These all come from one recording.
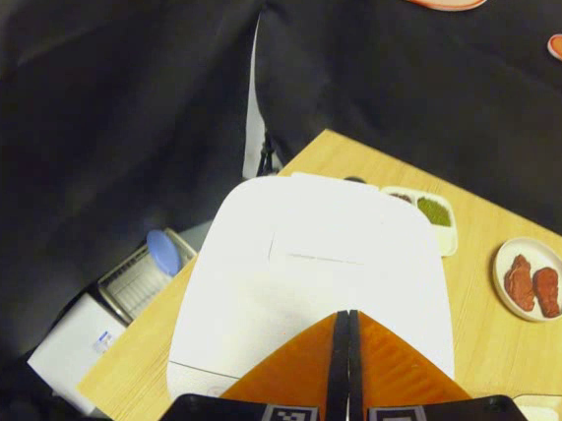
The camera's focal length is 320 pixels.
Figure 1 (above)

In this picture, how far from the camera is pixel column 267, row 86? 891 millimetres
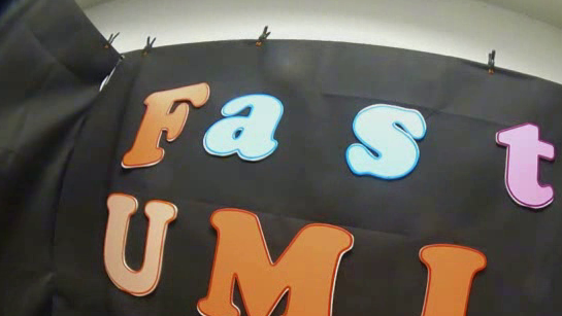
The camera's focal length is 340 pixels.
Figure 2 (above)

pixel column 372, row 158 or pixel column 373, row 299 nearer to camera pixel column 373, row 299
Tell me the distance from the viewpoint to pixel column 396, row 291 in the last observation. 644 millimetres
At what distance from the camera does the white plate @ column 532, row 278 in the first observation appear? 442 millimetres
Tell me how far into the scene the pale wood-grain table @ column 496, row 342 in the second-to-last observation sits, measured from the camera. 376 millimetres
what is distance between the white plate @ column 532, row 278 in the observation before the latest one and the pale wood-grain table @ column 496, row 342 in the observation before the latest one 178 millimetres
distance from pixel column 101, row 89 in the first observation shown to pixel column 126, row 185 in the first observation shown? 294 millimetres
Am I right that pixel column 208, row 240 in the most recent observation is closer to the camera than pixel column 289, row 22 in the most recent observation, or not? yes
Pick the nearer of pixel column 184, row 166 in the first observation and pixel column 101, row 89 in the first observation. pixel column 101, row 89 in the first observation
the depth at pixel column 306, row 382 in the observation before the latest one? 93 millimetres
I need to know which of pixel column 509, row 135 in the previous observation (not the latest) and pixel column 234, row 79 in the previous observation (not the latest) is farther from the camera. pixel column 234, row 79 in the previous observation (not the latest)
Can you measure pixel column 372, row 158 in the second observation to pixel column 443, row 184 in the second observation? 193 millimetres
